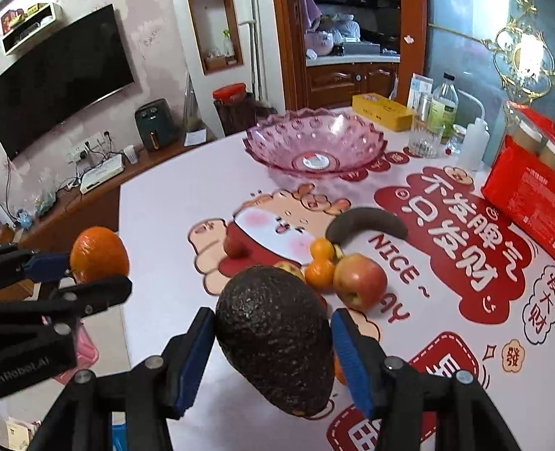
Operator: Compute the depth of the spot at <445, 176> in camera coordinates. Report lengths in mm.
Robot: About 470 mm.
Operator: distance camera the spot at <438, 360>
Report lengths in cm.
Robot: About 23.3 cm.
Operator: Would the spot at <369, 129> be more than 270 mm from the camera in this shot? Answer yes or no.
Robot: Yes.
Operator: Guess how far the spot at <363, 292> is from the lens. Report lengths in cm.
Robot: About 26.1 cm.
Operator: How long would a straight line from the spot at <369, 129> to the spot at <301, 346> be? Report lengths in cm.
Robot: About 50.0 cm.
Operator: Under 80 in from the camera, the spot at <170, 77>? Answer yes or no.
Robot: Yes.
